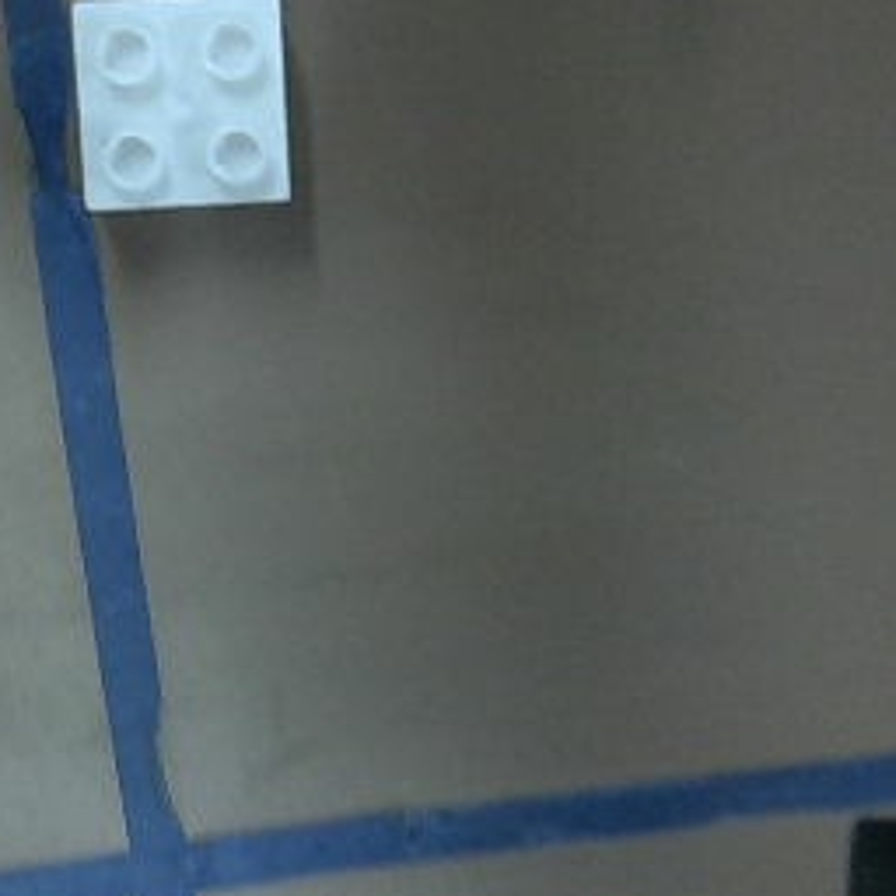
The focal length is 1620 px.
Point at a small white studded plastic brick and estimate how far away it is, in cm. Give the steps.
Location: (180, 75)
Endpoints: (77, 106), (283, 95)
Span in the image = √((283 − 77)² + (106 − 95)²) = 206 px
Real span ≈ 3.2 cm
Depth = focal length × real span / span in the image = 1620 × 3.2 / 206 = 25.2 cm
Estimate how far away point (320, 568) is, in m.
0.28
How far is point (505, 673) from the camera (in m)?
0.29
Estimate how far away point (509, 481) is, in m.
0.28
